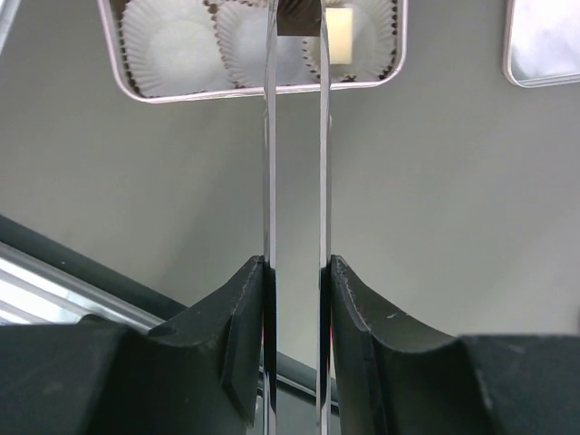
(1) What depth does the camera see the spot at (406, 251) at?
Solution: The spot at (406, 251) sits about 33.4 cm away.
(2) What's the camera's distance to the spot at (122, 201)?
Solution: Maybe 30.1 cm.
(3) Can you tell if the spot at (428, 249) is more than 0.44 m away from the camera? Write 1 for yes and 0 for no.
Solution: 0
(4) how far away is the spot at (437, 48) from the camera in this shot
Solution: Its depth is about 27.7 cm.
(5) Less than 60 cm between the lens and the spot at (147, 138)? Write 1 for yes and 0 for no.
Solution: 1
